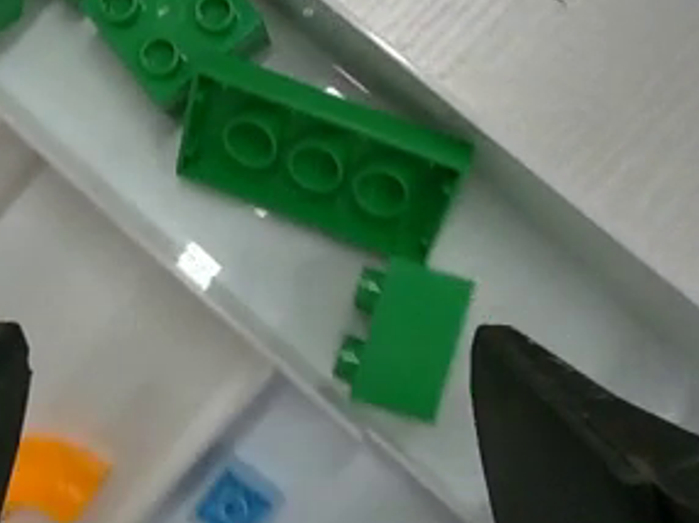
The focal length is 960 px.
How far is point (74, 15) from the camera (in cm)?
24.1
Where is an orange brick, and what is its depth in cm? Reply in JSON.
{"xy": [54, 480], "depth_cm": 22.5}
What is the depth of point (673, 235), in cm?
23.0
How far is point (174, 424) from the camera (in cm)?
23.2
